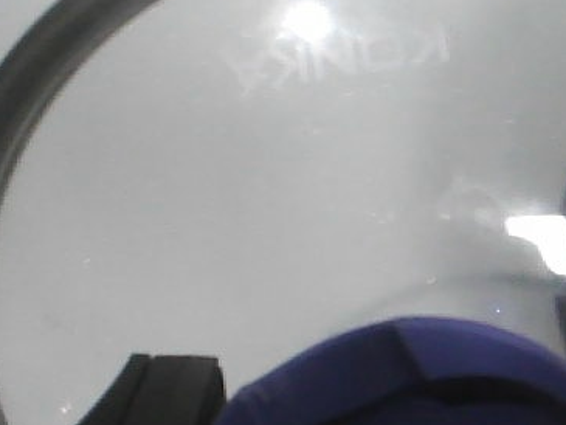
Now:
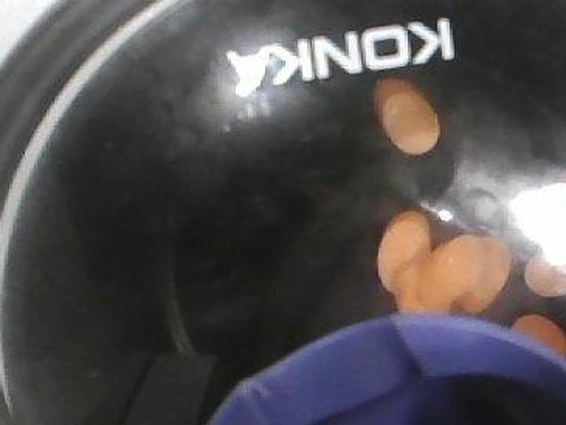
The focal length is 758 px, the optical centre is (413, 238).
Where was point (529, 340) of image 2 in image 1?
moved
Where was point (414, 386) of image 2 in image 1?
moved
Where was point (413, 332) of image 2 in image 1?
moved
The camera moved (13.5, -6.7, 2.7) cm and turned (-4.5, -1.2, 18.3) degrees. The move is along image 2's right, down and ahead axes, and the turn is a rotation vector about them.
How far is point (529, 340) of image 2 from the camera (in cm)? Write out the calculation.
Same point in image 1: it moved, so can't triangulate
Depth ≈ 8.9 cm
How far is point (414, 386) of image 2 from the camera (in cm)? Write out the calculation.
Same point in image 1: it moved, so can't triangulate
Depth ≈ 8.9 cm
